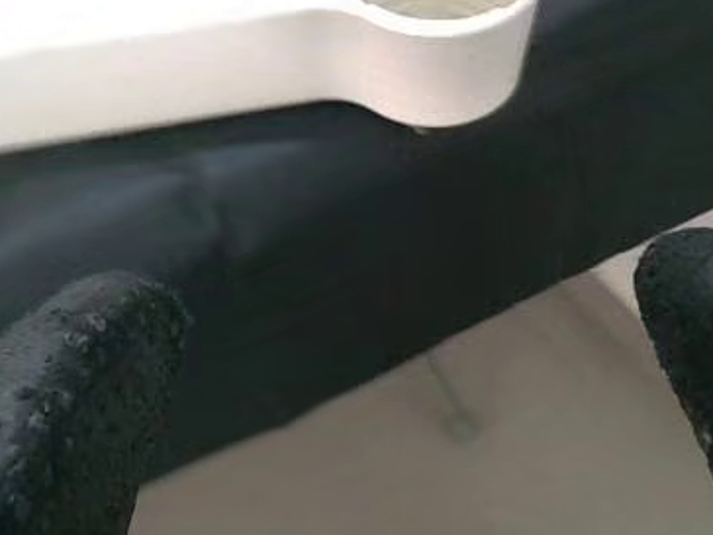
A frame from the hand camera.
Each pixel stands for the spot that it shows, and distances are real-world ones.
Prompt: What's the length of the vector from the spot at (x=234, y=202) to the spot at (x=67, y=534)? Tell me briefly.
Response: approx 0.176 metres

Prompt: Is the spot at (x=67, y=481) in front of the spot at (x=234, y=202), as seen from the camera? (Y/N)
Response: Y

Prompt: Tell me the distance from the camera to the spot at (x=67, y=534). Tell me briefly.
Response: Its depth is about 0.069 metres.

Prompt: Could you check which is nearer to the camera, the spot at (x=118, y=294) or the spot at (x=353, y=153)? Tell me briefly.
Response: Looks like the spot at (x=118, y=294).

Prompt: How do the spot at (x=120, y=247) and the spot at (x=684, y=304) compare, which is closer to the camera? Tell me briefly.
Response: It looks like the spot at (x=684, y=304) is nearer.

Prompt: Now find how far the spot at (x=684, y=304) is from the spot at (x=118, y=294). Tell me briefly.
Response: I'd say 0.064 metres.

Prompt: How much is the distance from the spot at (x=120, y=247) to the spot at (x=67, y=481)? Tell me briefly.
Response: Just about 0.169 metres.

